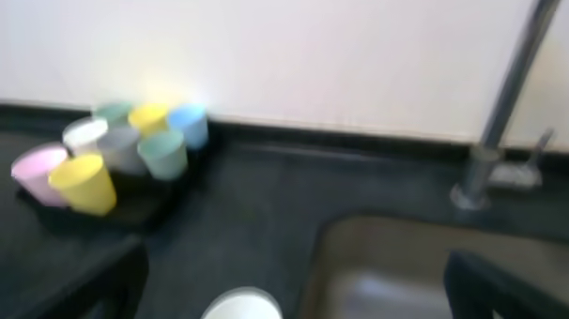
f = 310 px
Shifting my gaze from the white cup at [242, 304] to the faucet at [512, 93] in this shot, do my eyes move right or left?
right

Suppose the photo fades out column by column, beginning on the right. Is the faucet at [512, 93] gone before the middle of the picture?
yes

Counting pixel rows from the top of the image, which of the white cup at [242, 304] or the faucet at [512, 93] has the higher row index?
the white cup

Suppose the wrist-camera picture is spun 180 degrees. Of the white cup at [242, 304] or the faucet at [512, 93], which ends up closer to the image's top?
the white cup

